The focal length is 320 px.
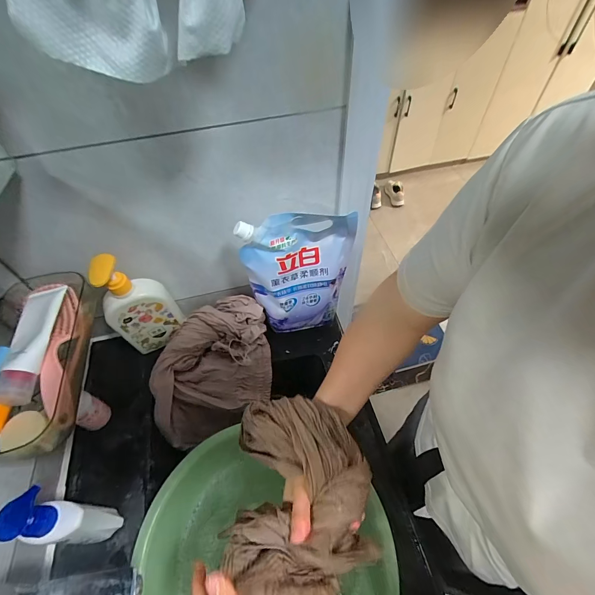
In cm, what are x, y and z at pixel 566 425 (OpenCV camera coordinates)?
(15.4, 7.3, 18.1)

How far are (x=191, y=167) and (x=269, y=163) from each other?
0.108m

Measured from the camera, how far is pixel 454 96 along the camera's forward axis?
214.4 cm

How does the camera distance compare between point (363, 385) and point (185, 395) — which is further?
point (185, 395)

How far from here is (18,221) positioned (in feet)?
1.390

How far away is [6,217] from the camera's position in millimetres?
416

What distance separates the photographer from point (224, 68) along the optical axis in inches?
11.29

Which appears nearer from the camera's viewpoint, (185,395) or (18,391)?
(18,391)

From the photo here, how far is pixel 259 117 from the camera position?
15.63 inches

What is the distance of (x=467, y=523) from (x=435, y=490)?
1.76 inches

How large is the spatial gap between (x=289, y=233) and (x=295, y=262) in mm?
58

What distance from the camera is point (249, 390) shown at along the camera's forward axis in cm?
58.2

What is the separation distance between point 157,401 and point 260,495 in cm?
24.8

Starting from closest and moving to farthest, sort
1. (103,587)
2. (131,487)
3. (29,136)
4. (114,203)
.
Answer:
1. (103,587)
2. (29,136)
3. (114,203)
4. (131,487)

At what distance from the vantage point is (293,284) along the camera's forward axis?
21.92 inches

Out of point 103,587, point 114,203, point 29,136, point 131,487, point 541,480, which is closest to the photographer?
point 541,480

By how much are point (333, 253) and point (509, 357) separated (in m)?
0.355

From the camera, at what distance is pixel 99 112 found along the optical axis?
1.148 feet

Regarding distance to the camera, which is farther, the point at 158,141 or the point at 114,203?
the point at 114,203

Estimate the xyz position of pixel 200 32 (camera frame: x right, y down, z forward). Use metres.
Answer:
(-0.073, -0.199, 0.238)

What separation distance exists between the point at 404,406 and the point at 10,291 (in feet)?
2.868

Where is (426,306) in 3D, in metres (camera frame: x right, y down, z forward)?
(0.134, 0.010, 0.329)

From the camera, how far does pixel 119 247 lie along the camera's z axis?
489 mm
